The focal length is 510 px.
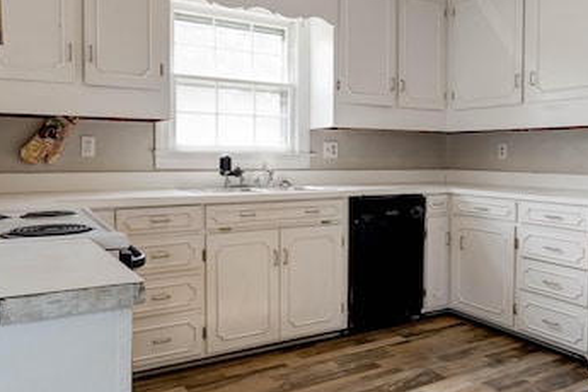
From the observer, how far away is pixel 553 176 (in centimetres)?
328

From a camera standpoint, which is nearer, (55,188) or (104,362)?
(104,362)

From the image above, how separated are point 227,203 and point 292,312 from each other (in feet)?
2.43

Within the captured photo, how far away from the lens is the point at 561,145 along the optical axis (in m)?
3.25

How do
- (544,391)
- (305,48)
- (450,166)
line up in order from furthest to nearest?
(450,166), (305,48), (544,391)

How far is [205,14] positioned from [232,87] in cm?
48

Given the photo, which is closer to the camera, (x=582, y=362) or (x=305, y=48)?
(x=582, y=362)

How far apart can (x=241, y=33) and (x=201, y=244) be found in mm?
1485

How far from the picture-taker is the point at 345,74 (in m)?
3.29

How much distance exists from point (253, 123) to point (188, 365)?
1555mm

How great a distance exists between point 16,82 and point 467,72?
2797 millimetres

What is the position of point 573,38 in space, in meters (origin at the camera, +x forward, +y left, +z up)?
(2.88, -1.63, 0.92)

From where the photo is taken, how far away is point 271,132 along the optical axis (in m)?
3.47

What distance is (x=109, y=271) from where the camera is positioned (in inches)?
34.7

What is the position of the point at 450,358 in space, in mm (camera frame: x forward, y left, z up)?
(2756, -845, -868)

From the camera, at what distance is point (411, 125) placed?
11.8 ft

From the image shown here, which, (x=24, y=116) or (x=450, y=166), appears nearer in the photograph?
(x=24, y=116)

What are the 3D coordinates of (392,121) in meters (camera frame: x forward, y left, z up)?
(3.53, -0.69, 0.53)

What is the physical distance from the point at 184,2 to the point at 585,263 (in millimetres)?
2685

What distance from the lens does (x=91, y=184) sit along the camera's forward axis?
2813mm

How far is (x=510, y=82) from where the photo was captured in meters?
3.26

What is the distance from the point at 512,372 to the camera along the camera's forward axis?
2.58 metres

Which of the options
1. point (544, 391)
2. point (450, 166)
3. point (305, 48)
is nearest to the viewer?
point (544, 391)
